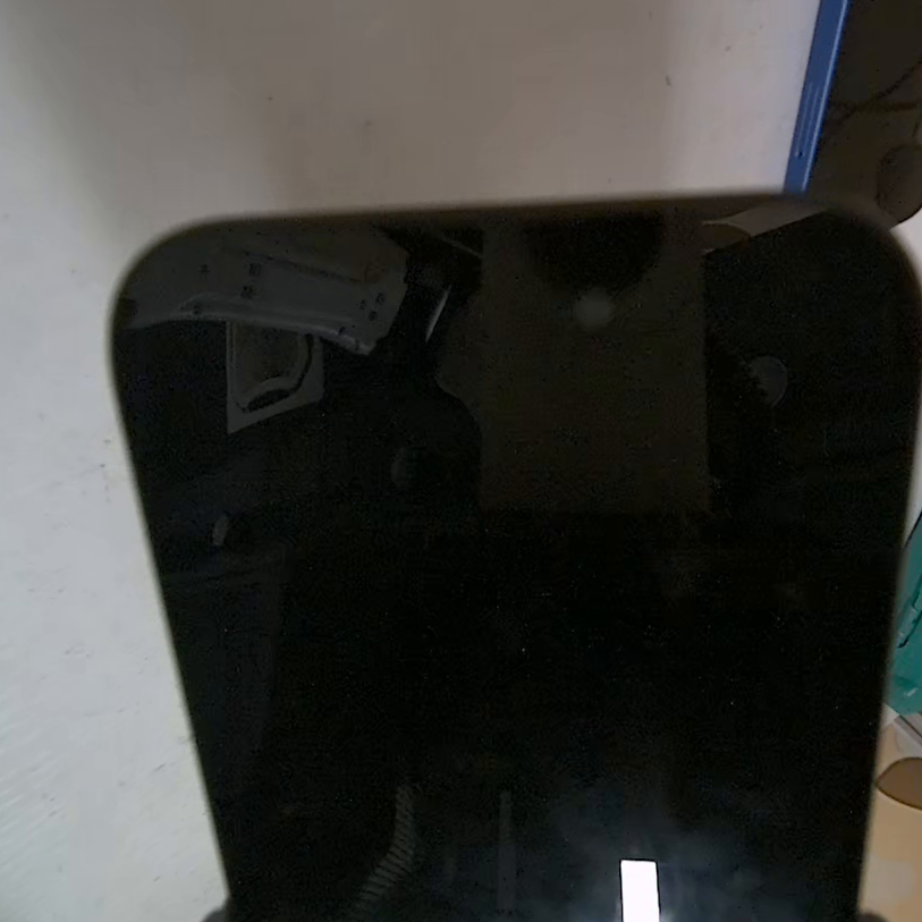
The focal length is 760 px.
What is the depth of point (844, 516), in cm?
7.4
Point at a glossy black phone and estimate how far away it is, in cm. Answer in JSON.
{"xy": [524, 454], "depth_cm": 7.4}
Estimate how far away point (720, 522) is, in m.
0.075
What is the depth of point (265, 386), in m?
0.073
